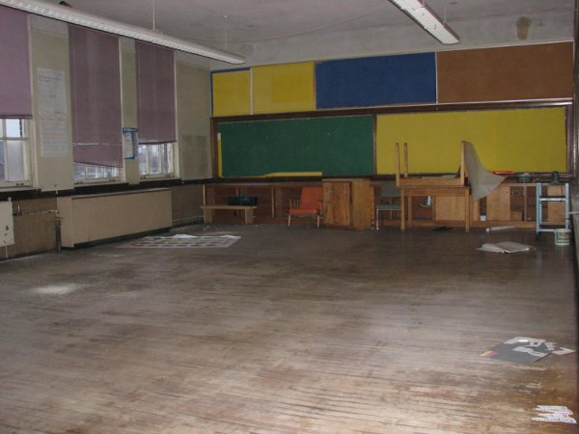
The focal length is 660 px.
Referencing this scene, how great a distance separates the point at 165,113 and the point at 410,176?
15.0 feet

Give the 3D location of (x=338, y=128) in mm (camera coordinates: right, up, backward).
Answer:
(907, 1644, -12258)

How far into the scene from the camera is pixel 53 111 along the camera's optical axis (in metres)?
9.36

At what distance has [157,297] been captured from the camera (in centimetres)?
626

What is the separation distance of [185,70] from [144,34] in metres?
3.92

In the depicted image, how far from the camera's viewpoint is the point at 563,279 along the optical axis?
664 centimetres

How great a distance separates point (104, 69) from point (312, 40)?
154 inches

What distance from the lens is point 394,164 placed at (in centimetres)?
1189

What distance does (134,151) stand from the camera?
1105cm

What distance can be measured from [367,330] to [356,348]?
48 cm

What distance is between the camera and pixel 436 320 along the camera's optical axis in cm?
520

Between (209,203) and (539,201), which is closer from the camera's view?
(539,201)

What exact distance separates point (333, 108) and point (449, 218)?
2.94m

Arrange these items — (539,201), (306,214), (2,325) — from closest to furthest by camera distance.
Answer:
1. (2,325)
2. (539,201)
3. (306,214)

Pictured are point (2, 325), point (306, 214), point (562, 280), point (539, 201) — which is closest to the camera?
point (2, 325)

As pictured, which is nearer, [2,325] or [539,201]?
[2,325]

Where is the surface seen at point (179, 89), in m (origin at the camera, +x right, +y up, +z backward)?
(-2.05, 2.40, -12.34)

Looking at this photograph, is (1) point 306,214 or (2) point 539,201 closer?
(2) point 539,201

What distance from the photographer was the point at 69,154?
9711 millimetres

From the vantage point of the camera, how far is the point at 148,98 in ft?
37.5

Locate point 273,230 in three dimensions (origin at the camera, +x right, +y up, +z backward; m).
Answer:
(-0.28, -0.25, -11.59)

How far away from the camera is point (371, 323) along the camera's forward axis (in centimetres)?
516

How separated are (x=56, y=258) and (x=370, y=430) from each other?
6731mm
